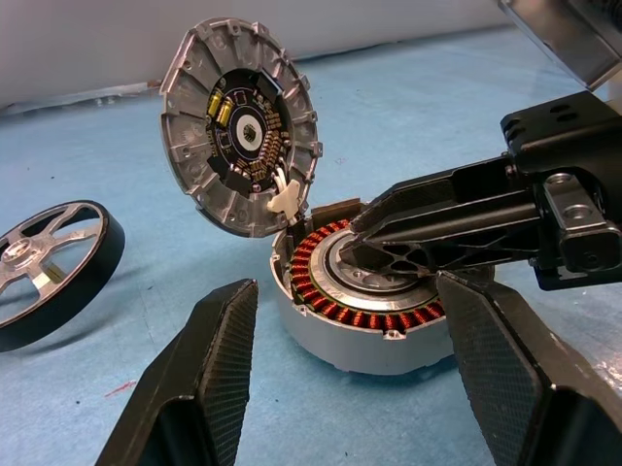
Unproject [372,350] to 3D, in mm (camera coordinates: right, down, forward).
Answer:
(20, 38, 128)

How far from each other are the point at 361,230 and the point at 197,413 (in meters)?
0.11

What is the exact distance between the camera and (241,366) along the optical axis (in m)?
0.09

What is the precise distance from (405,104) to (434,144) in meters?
0.10

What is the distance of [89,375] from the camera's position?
0.15 m

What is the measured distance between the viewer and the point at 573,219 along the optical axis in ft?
0.31

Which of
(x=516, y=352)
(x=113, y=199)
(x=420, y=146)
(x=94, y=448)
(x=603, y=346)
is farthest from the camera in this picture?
(x=420, y=146)

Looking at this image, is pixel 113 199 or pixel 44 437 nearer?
pixel 44 437

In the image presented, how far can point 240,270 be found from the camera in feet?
0.66

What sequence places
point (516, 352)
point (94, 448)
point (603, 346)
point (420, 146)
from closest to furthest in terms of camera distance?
point (516, 352), point (94, 448), point (603, 346), point (420, 146)

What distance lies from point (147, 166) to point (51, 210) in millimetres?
113

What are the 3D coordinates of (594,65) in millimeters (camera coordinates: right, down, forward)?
(78, -48, 105)

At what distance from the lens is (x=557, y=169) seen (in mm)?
109

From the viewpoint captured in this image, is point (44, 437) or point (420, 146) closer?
point (44, 437)

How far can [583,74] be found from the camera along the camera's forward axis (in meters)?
0.11

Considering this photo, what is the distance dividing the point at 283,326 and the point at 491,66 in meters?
0.51

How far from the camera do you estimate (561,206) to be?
10.1 cm

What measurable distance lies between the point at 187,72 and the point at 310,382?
121 millimetres

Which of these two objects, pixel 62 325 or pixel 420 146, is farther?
pixel 420 146

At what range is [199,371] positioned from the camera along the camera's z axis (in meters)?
0.07

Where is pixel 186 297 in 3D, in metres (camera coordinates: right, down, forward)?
(-0.061, 0.029, 0.187)

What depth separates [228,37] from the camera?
0.14 metres

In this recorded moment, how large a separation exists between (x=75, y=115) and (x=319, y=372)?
0.43m
